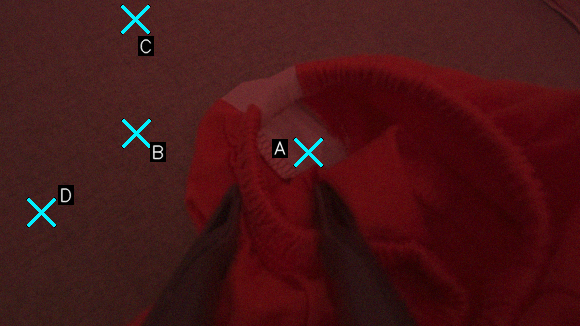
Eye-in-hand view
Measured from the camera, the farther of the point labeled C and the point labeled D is the point labeled C.
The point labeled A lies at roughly 11.6 cm from the camera.
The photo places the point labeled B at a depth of 10.4 cm.
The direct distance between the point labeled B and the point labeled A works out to 6.8 cm.
